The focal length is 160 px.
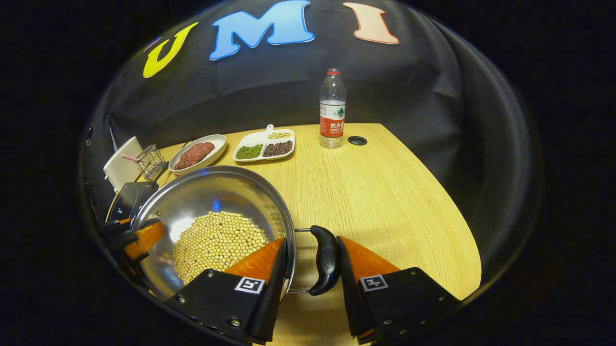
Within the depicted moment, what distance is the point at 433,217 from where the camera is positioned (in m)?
0.20

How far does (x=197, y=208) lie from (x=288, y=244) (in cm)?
20.5

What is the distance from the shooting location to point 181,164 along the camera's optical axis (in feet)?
1.12

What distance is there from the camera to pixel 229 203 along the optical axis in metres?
0.23

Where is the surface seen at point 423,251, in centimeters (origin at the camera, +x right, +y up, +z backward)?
(16.7, -12.3, -15.6)

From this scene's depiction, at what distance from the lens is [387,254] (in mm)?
166

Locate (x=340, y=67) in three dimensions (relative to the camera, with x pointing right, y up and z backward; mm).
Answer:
(97, 388, -368)

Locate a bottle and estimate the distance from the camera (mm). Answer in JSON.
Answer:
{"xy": [332, 108], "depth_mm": 314}

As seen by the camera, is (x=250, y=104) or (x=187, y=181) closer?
(x=187, y=181)

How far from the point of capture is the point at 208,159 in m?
0.34

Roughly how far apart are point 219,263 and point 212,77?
592mm

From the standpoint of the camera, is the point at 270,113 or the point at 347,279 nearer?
the point at 347,279

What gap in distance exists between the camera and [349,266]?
8.9 centimetres

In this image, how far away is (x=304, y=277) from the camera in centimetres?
15.4

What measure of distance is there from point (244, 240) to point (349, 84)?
1.775 ft

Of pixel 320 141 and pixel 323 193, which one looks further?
pixel 320 141

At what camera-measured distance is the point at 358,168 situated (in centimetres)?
31.7

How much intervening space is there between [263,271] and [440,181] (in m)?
0.82
